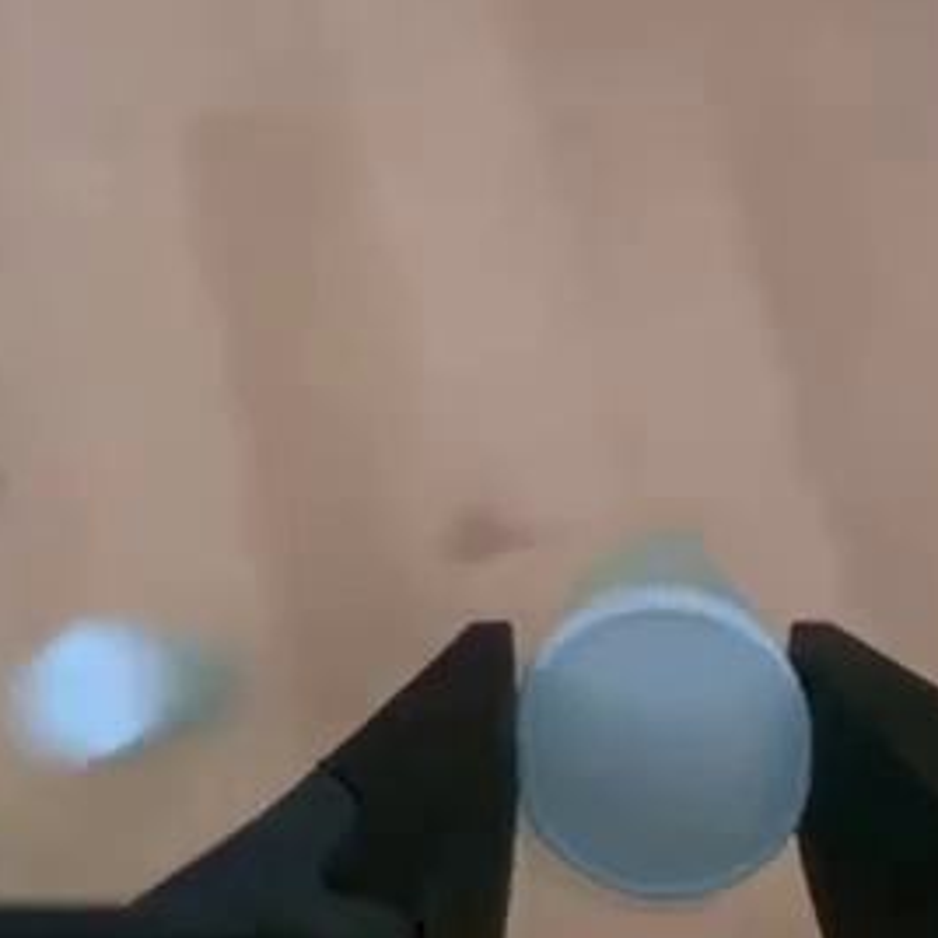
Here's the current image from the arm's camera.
[request] For this image, determine the depth of the white cap at (x=663, y=743). (in millimeters)
[reply] about 94 millimeters
[request] Tell me the width of the white cap at (x=663, y=743) in the real world. (in millimeters)
[reply] about 24 millimeters
